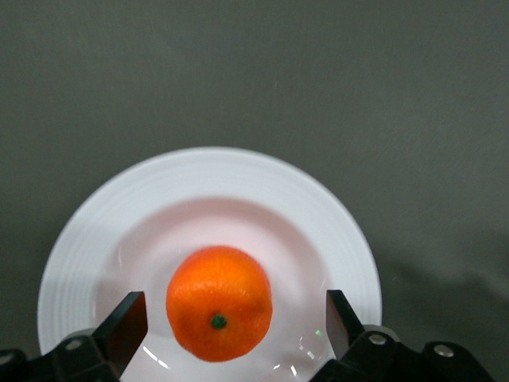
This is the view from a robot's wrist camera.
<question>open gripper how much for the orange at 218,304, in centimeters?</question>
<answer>6.4 centimeters.</answer>
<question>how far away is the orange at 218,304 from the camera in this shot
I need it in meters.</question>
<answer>0.172 meters.</answer>
